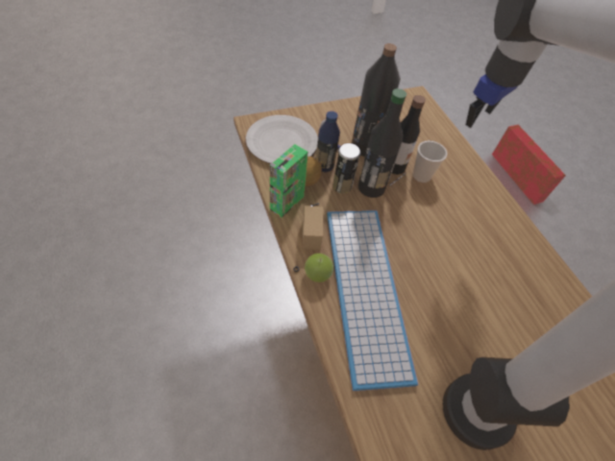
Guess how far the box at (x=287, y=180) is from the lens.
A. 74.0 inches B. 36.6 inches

B.

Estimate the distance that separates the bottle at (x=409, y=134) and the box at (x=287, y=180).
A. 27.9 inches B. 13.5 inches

B.

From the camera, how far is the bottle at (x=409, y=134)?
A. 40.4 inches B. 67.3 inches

A.

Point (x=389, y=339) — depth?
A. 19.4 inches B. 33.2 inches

B.

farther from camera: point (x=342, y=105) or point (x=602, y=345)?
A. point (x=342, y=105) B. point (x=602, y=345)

A.

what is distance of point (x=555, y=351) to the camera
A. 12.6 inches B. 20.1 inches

B.

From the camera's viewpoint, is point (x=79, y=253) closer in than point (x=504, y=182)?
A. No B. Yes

B.

